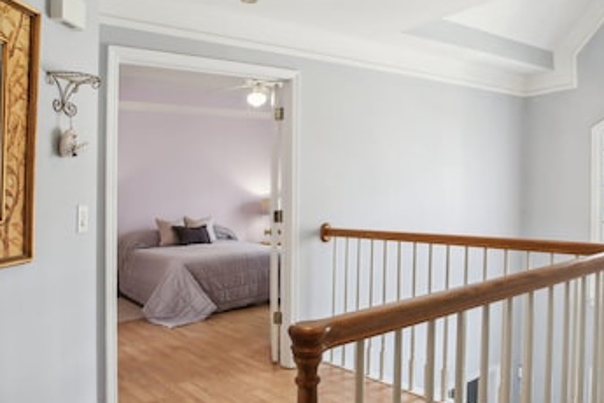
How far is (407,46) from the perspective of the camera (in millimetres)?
3956

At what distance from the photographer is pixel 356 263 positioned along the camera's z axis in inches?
144

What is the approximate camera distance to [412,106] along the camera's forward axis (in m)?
4.12

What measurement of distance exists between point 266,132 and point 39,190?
5.85 m

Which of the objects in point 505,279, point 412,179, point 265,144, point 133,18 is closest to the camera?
point 505,279

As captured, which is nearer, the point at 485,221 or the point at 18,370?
the point at 18,370

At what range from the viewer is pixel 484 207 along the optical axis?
189 inches

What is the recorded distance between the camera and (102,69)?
2.70m

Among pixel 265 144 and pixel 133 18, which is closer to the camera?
pixel 133 18

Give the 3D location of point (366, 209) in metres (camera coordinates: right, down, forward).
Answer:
(0.49, 0.05, 3.85)

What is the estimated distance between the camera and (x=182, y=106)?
6757mm

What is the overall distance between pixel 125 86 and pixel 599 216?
211 inches

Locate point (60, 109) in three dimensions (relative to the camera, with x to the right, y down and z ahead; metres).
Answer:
(-0.96, -0.37, 2.03)

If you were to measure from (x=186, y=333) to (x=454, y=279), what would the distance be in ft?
7.59

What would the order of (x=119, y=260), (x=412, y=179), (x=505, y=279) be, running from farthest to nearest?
(x=119, y=260)
(x=412, y=179)
(x=505, y=279)

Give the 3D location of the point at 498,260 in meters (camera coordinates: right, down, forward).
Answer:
(1.88, 0.55, 4.84)

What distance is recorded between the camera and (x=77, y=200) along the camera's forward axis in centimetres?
218

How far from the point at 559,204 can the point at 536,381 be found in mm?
1855

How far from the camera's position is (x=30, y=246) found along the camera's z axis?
1.83 meters

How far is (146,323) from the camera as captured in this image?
4.64 meters

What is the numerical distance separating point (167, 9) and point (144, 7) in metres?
0.13

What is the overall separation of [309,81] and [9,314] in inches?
92.9

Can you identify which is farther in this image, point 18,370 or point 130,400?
point 130,400
